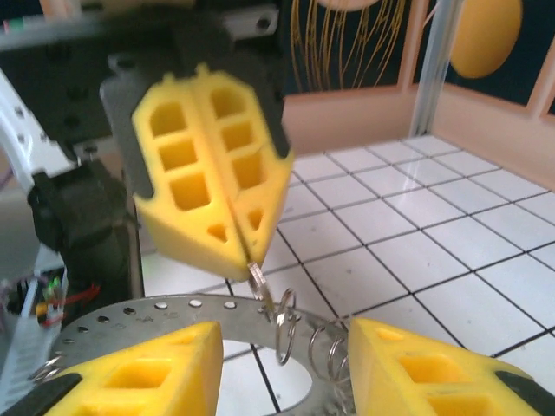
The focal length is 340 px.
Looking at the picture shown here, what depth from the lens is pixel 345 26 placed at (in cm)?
70.9

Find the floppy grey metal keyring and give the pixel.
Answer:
[153,314]

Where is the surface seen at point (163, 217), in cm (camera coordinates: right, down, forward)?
(-3.2, 0.2, 9.7)

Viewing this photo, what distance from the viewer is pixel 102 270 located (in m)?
0.40

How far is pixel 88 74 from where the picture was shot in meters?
0.11

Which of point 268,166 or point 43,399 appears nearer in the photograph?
point 43,399

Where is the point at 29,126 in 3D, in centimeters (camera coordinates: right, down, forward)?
(-24.4, -8.4, 33.5)

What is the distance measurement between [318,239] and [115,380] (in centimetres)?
44.4

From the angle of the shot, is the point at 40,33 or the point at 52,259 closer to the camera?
the point at 40,33

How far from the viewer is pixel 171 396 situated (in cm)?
5.8

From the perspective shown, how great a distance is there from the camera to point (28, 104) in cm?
11.3

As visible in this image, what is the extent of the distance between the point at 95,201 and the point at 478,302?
443mm

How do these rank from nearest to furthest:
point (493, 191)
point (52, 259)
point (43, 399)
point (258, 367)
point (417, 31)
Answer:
point (43, 399) → point (258, 367) → point (52, 259) → point (493, 191) → point (417, 31)

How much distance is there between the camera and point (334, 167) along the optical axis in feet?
2.28

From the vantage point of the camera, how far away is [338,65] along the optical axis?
2.453ft

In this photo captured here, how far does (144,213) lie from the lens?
97mm

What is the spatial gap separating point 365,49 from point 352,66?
44 mm

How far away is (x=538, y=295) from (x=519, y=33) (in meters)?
0.53
